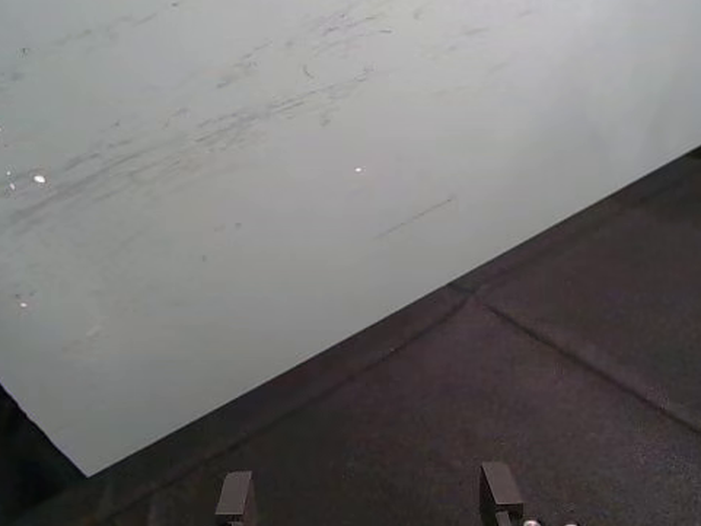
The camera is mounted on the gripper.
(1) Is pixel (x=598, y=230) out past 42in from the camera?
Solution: Nope
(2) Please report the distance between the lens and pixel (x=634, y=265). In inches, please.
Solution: 18.8in
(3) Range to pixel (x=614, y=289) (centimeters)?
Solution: 46.1cm
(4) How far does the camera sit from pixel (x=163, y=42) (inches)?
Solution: 23.5in
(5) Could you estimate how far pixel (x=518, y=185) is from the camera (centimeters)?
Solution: 73.7cm
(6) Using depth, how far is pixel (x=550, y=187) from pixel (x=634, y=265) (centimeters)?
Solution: 29.4cm
